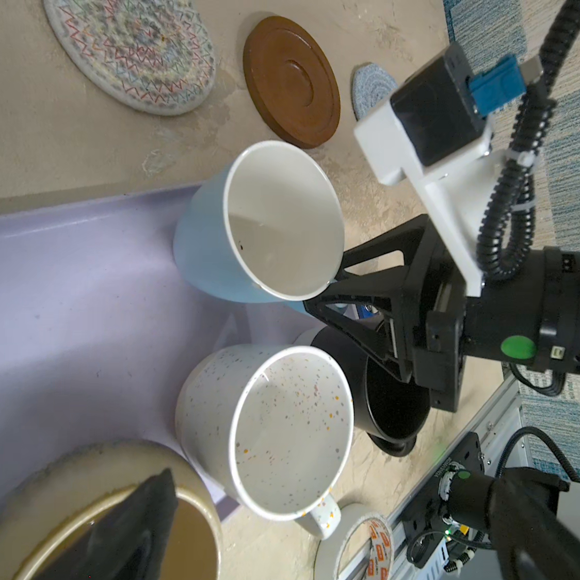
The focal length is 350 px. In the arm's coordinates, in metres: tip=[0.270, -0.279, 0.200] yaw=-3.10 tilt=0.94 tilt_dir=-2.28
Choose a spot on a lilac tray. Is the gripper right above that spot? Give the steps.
Lilac tray: at (36, 329)
Spot straight below the gripper: (135, 419)
Error right in the picture: about -0.056 m
Error up in the picture: about 0.051 m
Picture right, in the arm's axes = (cos(yaw), sin(yaw)) = (cos(-3.10), sin(-3.10)) = (-0.999, -0.042)
Picture up, in the arm's axes = (-sin(yaw), cos(yaw)) = (0.042, -0.999)
Move = error right * picture right + error up * picture up = -0.056 * (-0.999, -0.042) + 0.051 * (0.042, -0.999) = (0.058, -0.049) m
New position = tip + move = (0.270, -0.279) + (0.058, -0.049) = (0.328, -0.328) m
Length of the move = sqrt(0.058^2 + (-0.049)^2) = 0.076 m
Lined up (within 0.02 m)? 0.076 >= 0.02, so no
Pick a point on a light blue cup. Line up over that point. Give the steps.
Light blue cup: at (287, 220)
Spot straight below the gripper: (135, 419)
Error right in the picture: about 0.062 m
Error up in the picture: about 0.123 m
Picture right, in the arm's axes = (cos(yaw), sin(yaw)) = (cos(-3.10), sin(-3.10)) = (-0.999, -0.042)
Picture up, in the arm's axes = (-sin(yaw), cos(yaw)) = (0.042, -0.999)
Move = error right * picture right + error up * picture up = 0.062 * (-0.999, -0.042) + 0.123 * (0.042, -0.999) = (-0.057, -0.125) m
New position = tip + move = (0.270, -0.279) + (-0.057, -0.125) = (0.213, -0.404) m
Length of the move = sqrt((-0.057)^2 + (-0.125)^2) = 0.137 m
Lined up to begin with (within 0.02 m)? 0.137 >= 0.02, so no
